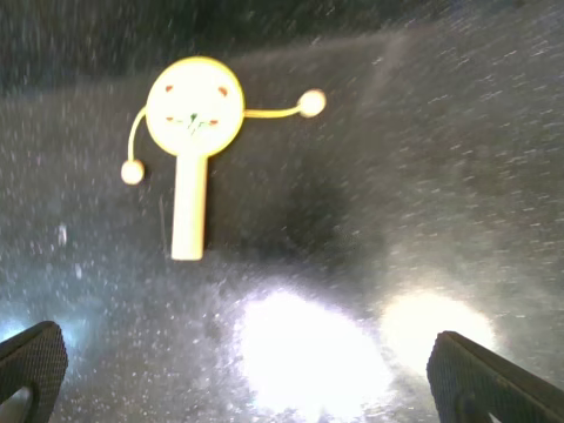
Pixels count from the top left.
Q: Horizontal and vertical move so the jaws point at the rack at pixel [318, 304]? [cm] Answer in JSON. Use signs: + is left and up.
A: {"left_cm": null, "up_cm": null}
